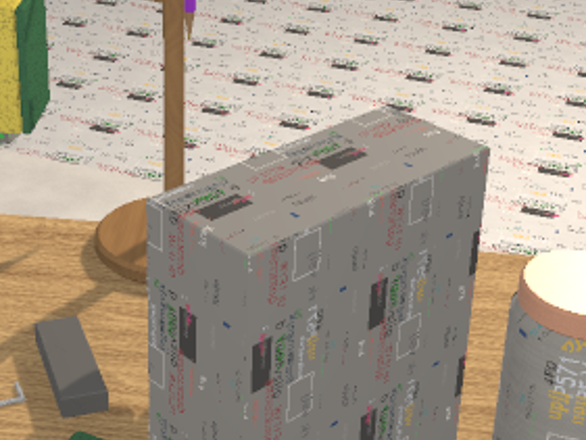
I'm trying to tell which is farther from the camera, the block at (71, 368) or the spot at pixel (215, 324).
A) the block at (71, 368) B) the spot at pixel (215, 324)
A
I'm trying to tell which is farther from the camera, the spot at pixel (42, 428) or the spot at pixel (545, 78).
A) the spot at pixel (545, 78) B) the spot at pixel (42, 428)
A
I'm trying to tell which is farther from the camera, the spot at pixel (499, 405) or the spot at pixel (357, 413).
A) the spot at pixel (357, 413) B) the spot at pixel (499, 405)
B
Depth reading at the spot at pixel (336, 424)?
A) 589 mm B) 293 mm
A
